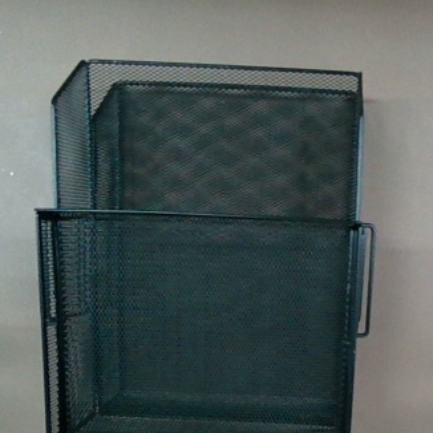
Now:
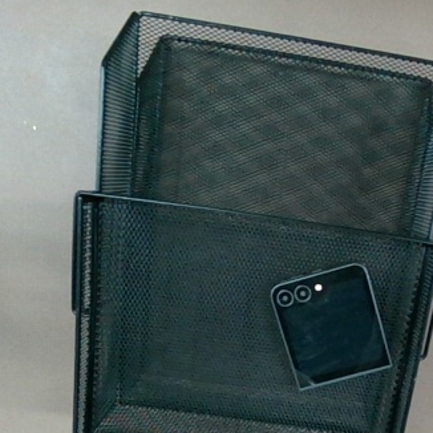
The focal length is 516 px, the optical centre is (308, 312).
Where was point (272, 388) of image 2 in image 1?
[246, 392]
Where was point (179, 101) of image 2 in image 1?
[138, 141]
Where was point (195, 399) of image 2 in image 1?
[174, 408]
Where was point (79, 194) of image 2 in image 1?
[36, 212]
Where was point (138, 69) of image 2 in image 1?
[91, 109]
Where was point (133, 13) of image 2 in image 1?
[81, 61]
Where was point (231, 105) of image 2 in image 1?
[182, 135]
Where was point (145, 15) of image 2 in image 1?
[93, 62]
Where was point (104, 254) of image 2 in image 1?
[67, 267]
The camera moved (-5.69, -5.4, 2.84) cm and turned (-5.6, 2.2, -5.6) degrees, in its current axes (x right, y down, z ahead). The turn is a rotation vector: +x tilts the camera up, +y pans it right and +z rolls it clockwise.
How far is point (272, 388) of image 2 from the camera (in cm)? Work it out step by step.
In image 1: (246, 392)
Lens distortion: small
With the camera's turn undone = (246, 392) rotated by (5.6, -2.2, 5.6) degrees = (221, 334)
Shift in y = 334 - 388 = -54 px
Pixels from centre = 334 - 312 = 22 px
Depth = (focal length * move down - pixels from centre * move ahead) / shift = (516 * (-5.4) - 22 * 2.84) / (-54) = (-2786.4 - 62.48) / (-54) = -2848.88 / (-54) = 52.8 cm
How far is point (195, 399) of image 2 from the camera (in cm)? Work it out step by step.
In image 1: (174, 408)
Lens distortion: small
With the camera's turn undone = (174, 408) rotated by (5.6, -2.2, 5.6) degrees = (148, 343)
Shift in y = 343 - 399 = -56 px
Pixels from centre = 343 - 312 = 31 px
Depth = (focal length * move down - pixels from centre * move ahead) / shift = (516 * (-5.4) - 31 * 2.84) / (-56) = (-2786.4 - 88.04) / (-56) = -2874.44 / (-56) = 51.3 cm
